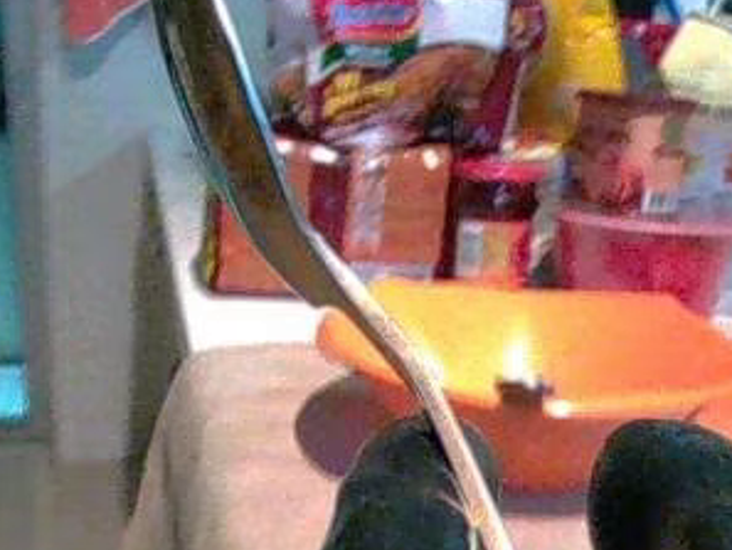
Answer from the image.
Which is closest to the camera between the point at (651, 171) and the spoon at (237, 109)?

The spoon at (237, 109) is nearer the lens.

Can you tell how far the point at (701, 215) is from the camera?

The depth is 76.6 centimeters.

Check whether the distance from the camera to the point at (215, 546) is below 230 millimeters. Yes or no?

No

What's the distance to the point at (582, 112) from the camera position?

About 72.6 centimeters.

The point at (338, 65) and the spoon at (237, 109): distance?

About 62.7 centimeters.

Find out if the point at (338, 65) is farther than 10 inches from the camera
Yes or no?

Yes

